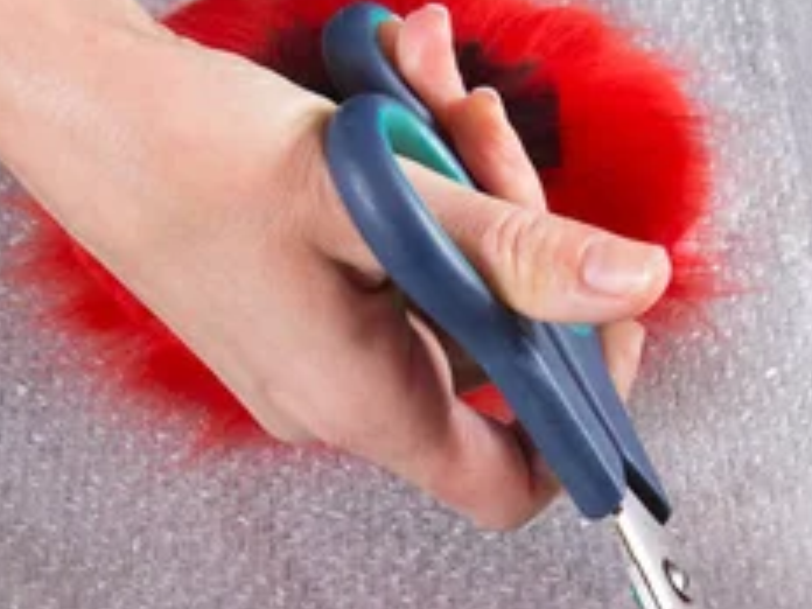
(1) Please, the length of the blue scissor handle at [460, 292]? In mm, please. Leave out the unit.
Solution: 110
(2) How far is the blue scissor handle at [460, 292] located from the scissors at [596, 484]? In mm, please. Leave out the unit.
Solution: 46
